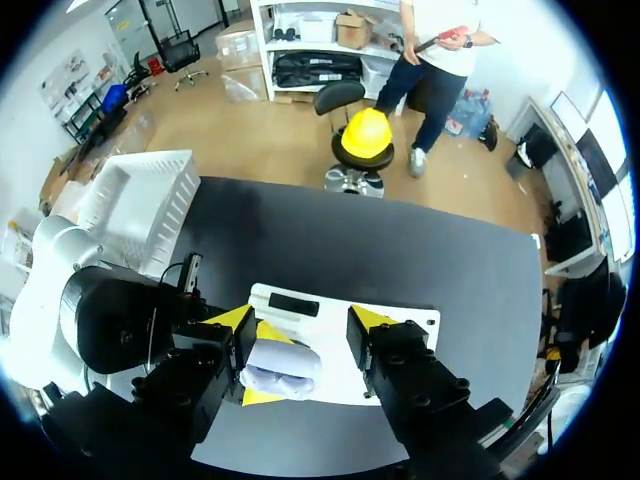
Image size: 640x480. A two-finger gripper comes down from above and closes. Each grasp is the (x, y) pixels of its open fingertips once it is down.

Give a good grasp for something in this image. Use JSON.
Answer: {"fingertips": [[291, 319], [298, 291]]}

